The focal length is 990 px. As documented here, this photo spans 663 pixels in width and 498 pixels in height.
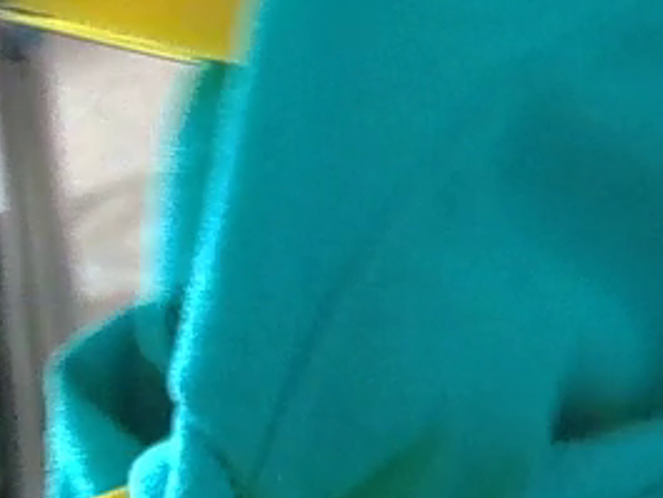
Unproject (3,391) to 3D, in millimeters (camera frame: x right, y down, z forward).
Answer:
(-156, 69, 458)

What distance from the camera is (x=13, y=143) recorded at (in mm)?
587

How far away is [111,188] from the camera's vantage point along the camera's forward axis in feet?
1.705

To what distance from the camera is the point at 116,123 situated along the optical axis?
0.555 metres

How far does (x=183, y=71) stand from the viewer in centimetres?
55.9

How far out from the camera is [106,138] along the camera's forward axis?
549mm

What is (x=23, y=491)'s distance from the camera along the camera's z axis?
0.420 meters

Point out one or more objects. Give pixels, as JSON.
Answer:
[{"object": "t-shirt", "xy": [506, 221]}]

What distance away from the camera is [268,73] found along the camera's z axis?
9.2cm

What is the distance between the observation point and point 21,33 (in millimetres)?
677
